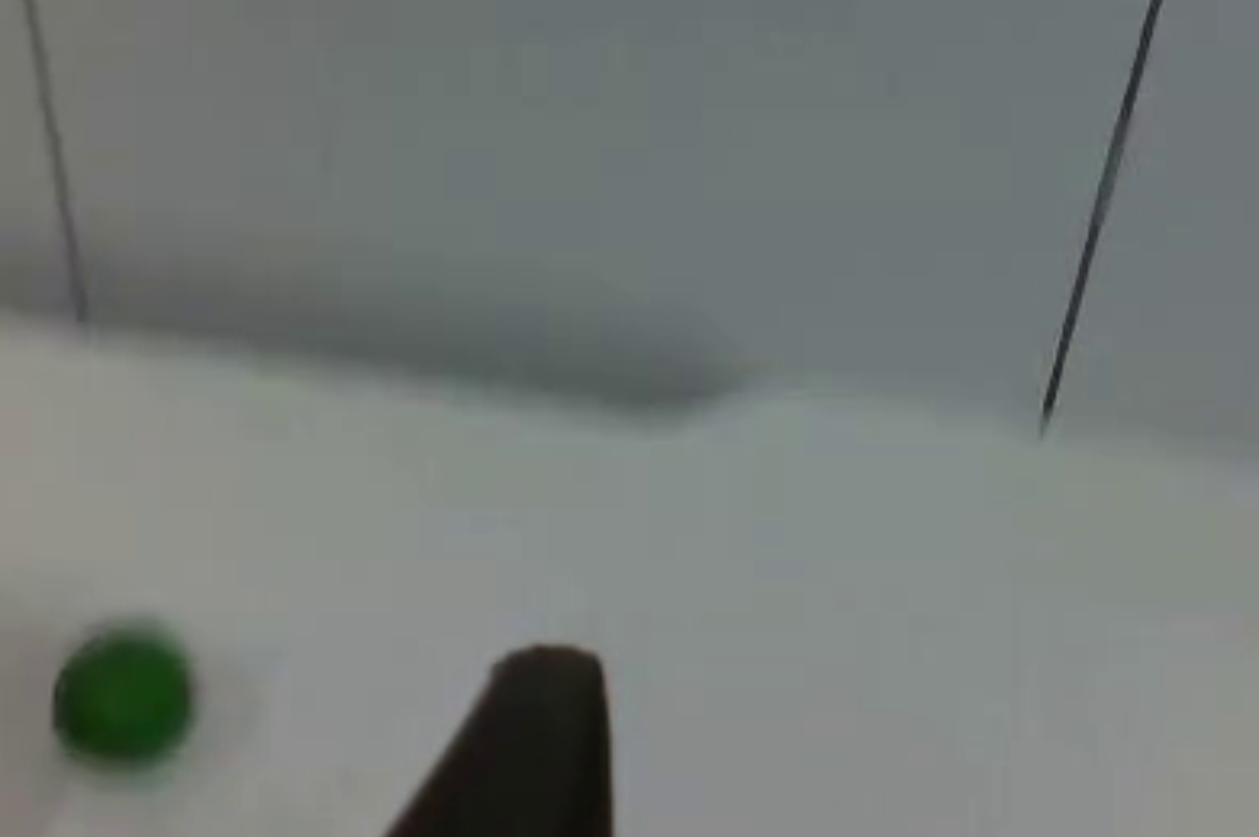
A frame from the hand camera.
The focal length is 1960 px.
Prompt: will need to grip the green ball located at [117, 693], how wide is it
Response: Probably around 43 millimetres.

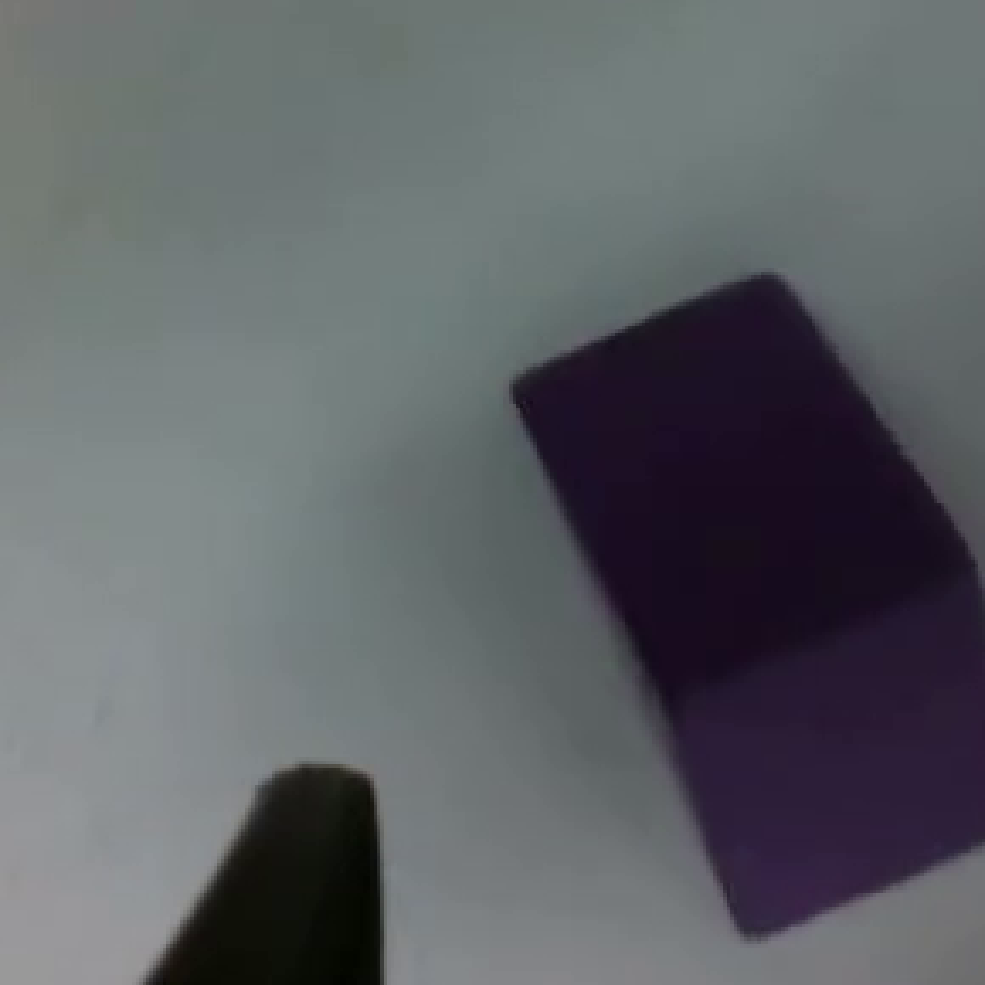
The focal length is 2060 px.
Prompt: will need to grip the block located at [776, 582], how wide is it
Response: Probably around 29 millimetres.

